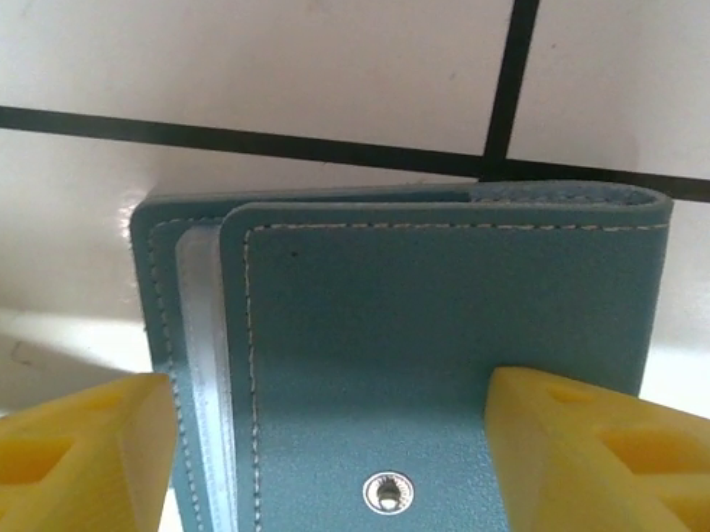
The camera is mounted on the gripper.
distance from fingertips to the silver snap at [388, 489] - 0.7 in.
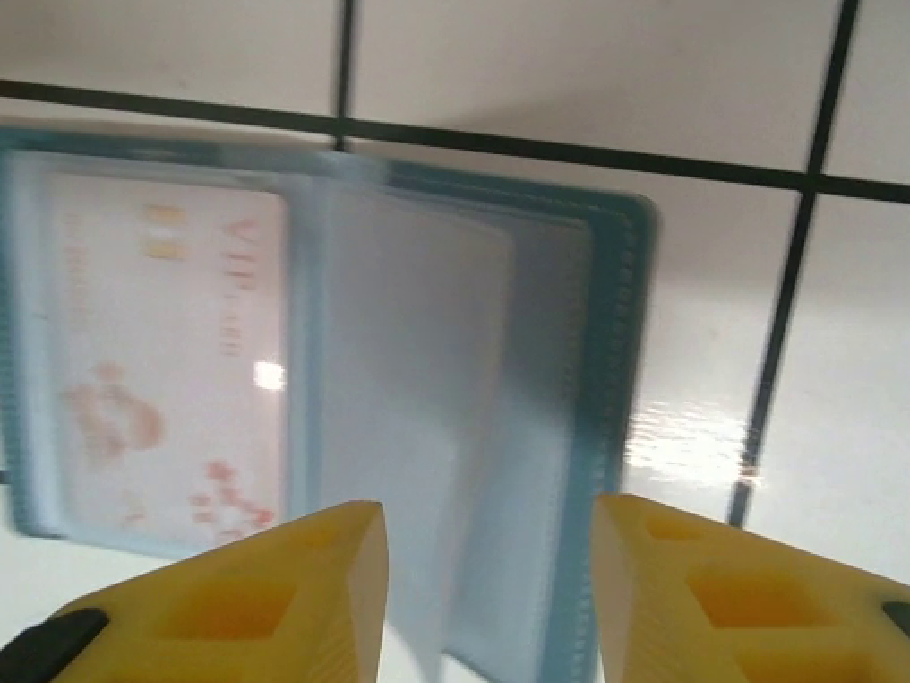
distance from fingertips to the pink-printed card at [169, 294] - 4.0 in.
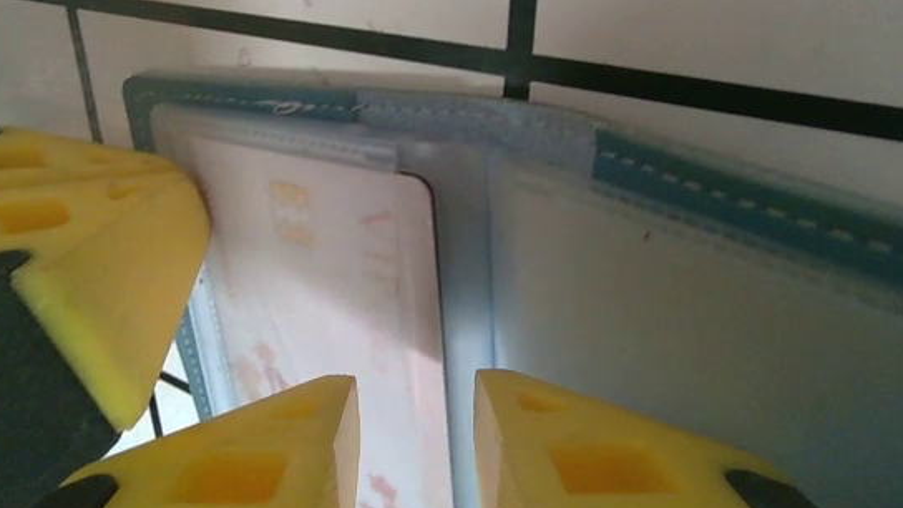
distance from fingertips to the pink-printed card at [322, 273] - 1.3 in.
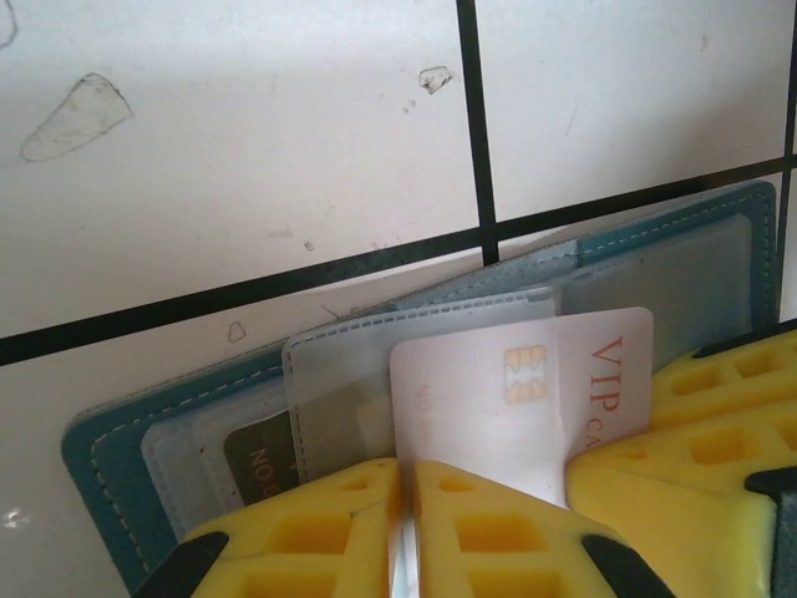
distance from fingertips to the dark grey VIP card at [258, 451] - 1.1 in.
